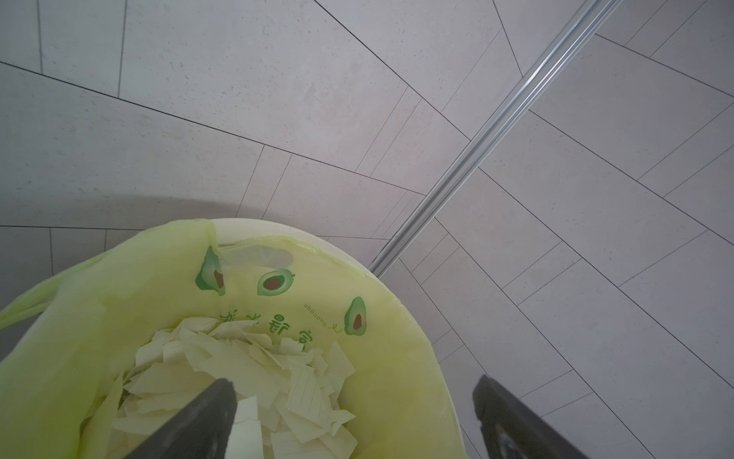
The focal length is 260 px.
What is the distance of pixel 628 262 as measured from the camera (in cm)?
38.5

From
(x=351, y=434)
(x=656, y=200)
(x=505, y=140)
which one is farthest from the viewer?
(x=505, y=140)

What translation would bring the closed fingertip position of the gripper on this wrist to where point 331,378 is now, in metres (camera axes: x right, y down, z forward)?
(-0.029, 0.099, 0.203)

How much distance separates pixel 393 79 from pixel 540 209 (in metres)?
0.350

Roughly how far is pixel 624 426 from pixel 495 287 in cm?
24.9

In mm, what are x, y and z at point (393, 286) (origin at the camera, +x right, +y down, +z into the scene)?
(97, 111, 664)

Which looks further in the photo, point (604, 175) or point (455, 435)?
point (604, 175)

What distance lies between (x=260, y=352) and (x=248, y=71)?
24.9 centimetres

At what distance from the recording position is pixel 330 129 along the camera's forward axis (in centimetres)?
30.0

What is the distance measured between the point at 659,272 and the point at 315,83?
52.1 centimetres

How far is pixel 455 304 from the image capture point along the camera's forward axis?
21.98 inches

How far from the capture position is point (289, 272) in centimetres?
27.0

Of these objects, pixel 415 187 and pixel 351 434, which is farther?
pixel 415 187

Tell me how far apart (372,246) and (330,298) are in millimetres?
278

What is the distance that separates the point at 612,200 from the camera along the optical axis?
1.299 ft

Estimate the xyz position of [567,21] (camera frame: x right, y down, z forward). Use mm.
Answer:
(312, -303, 379)

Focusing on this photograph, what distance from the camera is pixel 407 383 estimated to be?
23.8 cm

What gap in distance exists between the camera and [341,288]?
283 millimetres

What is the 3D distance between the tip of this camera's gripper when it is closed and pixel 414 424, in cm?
16.1

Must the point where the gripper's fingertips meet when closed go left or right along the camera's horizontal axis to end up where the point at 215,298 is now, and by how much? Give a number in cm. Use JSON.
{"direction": "left", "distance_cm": 13.4}

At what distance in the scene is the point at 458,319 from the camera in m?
0.554

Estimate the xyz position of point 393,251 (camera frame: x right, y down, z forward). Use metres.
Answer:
(0.088, 0.025, 0.608)

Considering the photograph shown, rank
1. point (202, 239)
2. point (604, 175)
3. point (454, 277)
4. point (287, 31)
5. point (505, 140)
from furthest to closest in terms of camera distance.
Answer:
point (454, 277)
point (505, 140)
point (604, 175)
point (287, 31)
point (202, 239)

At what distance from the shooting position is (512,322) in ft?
1.594

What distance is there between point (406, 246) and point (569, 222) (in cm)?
30.4

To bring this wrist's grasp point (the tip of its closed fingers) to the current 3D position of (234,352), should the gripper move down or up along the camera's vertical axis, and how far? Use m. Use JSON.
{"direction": "down", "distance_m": 0.050}
